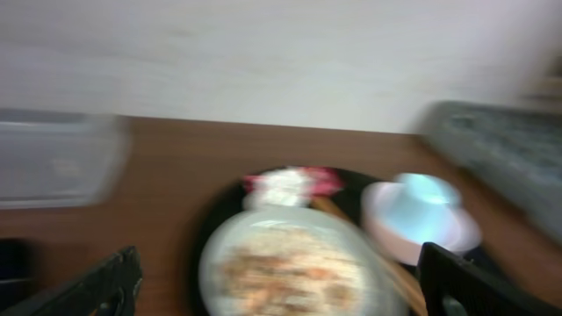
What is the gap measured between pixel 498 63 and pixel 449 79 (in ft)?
0.43

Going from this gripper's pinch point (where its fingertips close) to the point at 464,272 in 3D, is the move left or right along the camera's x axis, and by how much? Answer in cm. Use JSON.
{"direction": "right", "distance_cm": 4.8}

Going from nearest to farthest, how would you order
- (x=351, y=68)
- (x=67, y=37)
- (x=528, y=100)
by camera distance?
(x=67, y=37)
(x=351, y=68)
(x=528, y=100)

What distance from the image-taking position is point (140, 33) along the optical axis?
0.50 meters

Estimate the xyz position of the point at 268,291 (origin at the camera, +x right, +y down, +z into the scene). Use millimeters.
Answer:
(-12, 120, 257)

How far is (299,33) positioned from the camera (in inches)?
21.95

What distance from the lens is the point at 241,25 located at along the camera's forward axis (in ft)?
1.73

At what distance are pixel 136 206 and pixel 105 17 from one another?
0.35m

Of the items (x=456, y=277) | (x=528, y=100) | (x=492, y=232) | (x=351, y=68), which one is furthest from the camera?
(x=528, y=100)

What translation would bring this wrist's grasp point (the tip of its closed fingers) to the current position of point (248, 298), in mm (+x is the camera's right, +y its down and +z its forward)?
(-28, 92, 159)

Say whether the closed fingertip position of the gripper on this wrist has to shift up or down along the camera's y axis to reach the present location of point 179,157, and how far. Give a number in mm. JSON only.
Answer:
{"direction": "up", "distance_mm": 35}

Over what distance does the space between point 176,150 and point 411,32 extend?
53.5 cm

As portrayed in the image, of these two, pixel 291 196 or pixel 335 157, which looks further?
pixel 335 157

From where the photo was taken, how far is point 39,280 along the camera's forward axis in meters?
0.25

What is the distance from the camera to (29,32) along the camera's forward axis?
0.47 meters

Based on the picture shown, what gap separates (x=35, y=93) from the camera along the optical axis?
0.51 m

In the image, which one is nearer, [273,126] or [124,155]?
[124,155]

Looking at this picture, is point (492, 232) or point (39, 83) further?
point (39, 83)

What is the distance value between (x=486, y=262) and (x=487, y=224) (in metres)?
0.12

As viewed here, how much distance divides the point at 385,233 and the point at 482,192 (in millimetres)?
332

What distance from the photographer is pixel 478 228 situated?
43.3 cm

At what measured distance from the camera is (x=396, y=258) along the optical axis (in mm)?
333

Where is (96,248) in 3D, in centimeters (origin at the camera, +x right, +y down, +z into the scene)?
(-19.0, 9.2, 28.9)

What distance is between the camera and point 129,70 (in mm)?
527

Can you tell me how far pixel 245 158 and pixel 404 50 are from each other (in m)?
0.42

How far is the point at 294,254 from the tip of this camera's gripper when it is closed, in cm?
20.7

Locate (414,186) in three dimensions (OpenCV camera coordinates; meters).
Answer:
(0.150, 0.032, 0.322)
